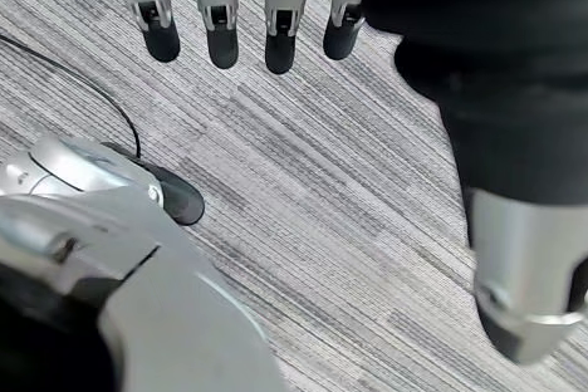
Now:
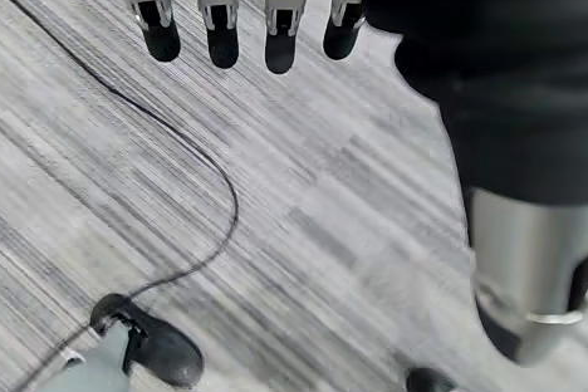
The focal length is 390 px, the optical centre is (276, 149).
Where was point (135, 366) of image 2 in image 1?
hidden
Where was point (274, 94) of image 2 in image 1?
hidden
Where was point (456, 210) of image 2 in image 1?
[344, 150]
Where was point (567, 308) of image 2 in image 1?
on the gripper
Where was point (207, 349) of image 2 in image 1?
hidden
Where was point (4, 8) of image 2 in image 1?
out of view
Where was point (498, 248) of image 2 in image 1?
on the gripper
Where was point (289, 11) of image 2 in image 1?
on the gripper
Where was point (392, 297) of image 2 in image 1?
[288, 232]
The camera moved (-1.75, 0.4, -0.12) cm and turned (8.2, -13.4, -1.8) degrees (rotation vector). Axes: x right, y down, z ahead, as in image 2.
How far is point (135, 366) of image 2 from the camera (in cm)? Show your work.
Same point in image 1: hidden, so can't triangulate
Depth by eye ≈ 60.1 cm
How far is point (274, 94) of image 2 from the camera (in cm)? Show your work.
Same point in image 1: hidden, so can't triangulate
Depth by eye ≈ 63.5 cm
